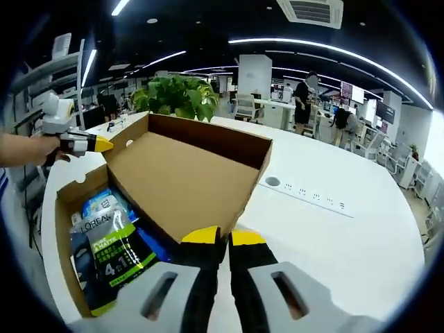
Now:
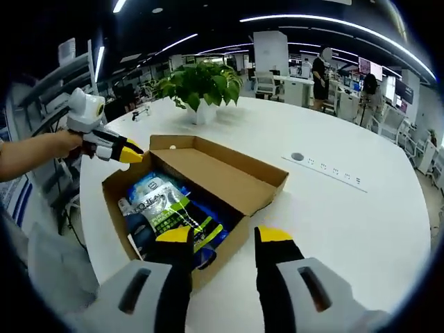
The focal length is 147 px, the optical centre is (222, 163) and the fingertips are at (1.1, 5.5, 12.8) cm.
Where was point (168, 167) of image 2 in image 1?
[120, 186]
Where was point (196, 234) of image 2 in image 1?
[136, 272]
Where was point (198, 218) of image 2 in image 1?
[141, 252]
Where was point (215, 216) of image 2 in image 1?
[162, 253]
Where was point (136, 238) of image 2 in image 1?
[77, 262]
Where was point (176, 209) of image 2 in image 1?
[120, 237]
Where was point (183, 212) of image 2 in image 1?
[126, 242]
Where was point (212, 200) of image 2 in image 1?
[159, 233]
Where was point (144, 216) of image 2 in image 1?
[88, 238]
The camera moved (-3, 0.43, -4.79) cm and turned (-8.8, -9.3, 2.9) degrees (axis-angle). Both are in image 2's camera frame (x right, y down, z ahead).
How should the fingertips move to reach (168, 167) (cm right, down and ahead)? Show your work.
In image 1: (120, 186)
Lens distortion: too large to triangulate
Depth by eye: about 28.8 cm
Right of the camera: about -11.2 cm
Down from the camera: about 0.8 cm
Offset = (right, down, depth) - fingertips = (-11.2, 0.8, 28.8) - (1.1, 5.5, 12.8) = (-12.3, -4.7, 16.0) cm
Between the fingers? no
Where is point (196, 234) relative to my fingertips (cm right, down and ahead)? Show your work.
In image 1: (136, 272)
Lens distortion: too large to triangulate
Depth by eye: about 17.8 cm
Right of the camera: about -3.4 cm
Down from the camera: about 9.5 cm
Offset = (right, down, depth) - fingertips = (-3.4, 9.5, 17.8) - (1.1, 5.5, 12.8) = (-4.5, 4.0, 5.0) cm
Between the fingers? no
